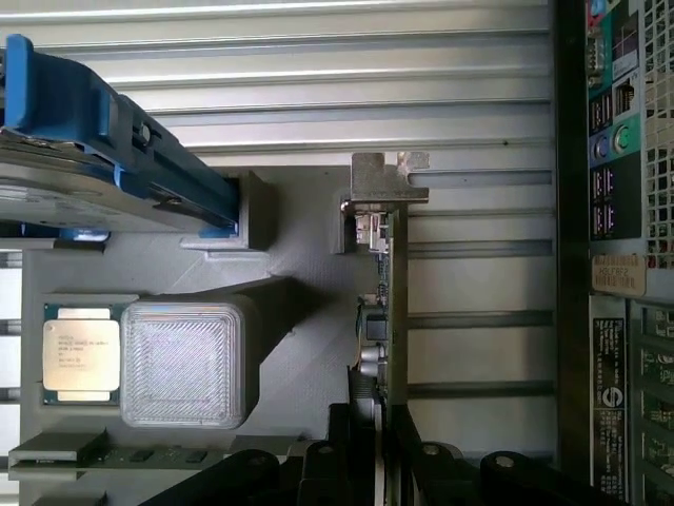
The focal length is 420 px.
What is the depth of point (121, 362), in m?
0.090
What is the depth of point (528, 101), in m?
0.232
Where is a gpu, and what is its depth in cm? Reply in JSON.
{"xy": [395, 316], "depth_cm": 13.0}
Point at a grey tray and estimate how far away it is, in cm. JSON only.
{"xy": [304, 316], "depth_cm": 22.9}
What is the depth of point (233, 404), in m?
0.088
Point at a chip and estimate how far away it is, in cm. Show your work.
Pixel: (78, 347)
Edges: (81, 319), (81, 390)
Size in pixels = 390 − 319 = 71 px
True size ≈ 3.7 cm
Depth = focal length × true size ÷ size in pixels = 420 × 3.7 ÷ 71 = 21.9 cm
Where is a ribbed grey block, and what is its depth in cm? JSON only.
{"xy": [184, 365], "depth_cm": 8.8}
